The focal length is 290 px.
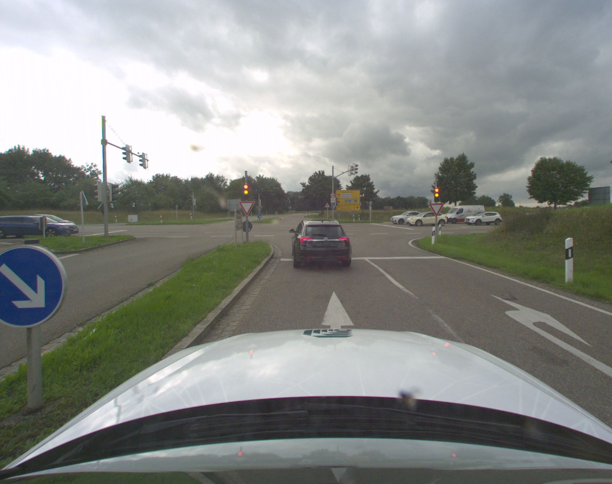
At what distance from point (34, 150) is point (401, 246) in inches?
3075

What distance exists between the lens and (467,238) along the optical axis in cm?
1740

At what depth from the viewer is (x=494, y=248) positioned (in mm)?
12861

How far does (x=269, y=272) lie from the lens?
8.50 metres

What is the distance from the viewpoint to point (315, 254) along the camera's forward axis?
8.49m

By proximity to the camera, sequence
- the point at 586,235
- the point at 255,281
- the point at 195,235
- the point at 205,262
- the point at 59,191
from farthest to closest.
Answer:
the point at 59,191, the point at 195,235, the point at 586,235, the point at 205,262, the point at 255,281

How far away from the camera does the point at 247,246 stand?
44.8ft

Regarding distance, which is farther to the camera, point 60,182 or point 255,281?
point 60,182

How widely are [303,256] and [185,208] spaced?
64318 mm

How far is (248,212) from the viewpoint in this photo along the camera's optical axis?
50.7 feet

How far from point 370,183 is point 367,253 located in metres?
45.2

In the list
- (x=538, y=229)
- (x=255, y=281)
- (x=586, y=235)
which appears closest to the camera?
(x=255, y=281)

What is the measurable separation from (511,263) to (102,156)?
22.0 meters

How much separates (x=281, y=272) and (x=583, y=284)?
6977 millimetres

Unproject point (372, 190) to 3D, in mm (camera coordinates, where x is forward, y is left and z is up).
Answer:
(56429, -13228, 10006)

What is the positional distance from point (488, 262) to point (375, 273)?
3.93 m

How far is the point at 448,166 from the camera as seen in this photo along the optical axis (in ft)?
163

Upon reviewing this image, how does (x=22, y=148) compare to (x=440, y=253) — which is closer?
(x=440, y=253)

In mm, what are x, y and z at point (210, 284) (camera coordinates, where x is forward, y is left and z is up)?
(6273, 1939, -846)

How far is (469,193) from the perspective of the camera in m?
47.1

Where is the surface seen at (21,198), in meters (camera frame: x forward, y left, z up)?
(51.27, 46.84, 7.20)

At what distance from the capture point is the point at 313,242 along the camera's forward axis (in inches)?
335
